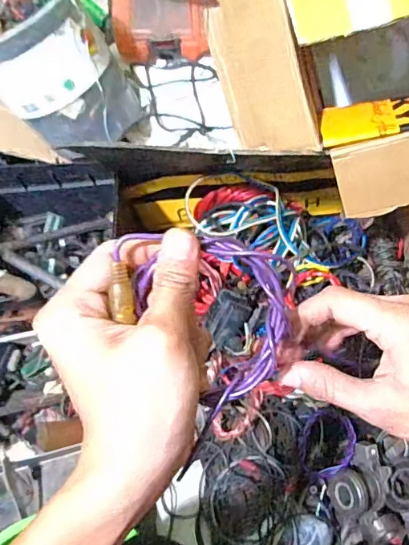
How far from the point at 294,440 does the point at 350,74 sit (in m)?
0.542

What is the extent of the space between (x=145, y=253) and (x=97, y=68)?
1.677 feet

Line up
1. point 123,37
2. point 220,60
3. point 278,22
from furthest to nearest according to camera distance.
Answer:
point 123,37
point 220,60
point 278,22

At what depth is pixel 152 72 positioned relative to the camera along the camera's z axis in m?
0.792

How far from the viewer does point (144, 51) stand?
0.803m

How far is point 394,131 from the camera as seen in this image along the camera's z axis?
0.537 m

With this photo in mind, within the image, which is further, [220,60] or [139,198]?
[139,198]

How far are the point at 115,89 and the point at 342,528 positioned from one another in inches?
26.84

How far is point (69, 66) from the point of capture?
67.0 centimetres

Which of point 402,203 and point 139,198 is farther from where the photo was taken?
point 139,198

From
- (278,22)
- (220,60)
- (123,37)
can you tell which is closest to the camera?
(278,22)

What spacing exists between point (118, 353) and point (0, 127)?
0.681m

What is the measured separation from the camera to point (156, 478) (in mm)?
225

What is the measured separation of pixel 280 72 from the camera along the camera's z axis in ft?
1.871

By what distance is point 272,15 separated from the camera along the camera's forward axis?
544 millimetres

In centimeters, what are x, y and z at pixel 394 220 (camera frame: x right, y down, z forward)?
(32.3, -8.6, 75.6)

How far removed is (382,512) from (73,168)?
67.3 centimetres

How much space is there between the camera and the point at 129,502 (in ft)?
0.727

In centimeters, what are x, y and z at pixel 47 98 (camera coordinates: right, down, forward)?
(-17.8, -21.1, 69.0)

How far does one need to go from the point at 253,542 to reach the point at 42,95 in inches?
24.83

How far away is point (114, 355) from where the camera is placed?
22.5 cm

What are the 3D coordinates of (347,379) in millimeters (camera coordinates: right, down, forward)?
(81, 61, 251)
